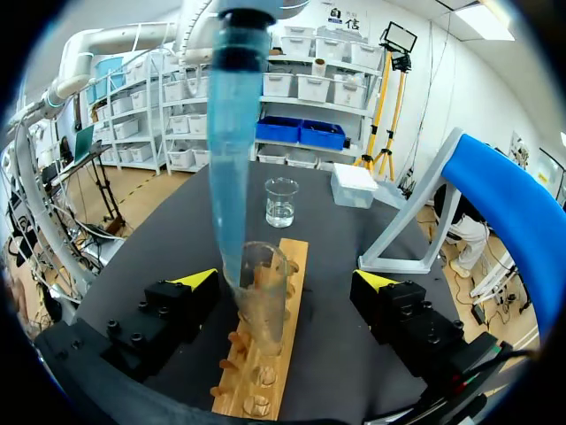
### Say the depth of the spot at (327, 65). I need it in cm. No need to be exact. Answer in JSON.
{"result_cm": 138}

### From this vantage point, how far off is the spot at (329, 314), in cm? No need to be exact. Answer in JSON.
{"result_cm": 23}

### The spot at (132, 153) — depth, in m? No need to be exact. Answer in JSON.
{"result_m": 2.08}

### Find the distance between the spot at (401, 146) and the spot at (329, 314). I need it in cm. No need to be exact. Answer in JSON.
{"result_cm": 242}

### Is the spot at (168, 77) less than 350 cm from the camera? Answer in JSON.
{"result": true}

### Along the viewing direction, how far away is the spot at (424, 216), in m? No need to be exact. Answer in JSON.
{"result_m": 1.87}

